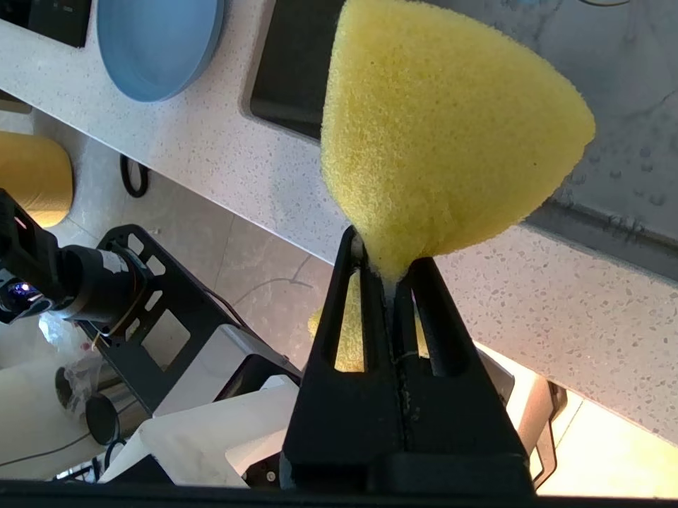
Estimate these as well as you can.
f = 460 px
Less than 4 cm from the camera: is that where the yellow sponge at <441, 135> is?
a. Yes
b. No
b
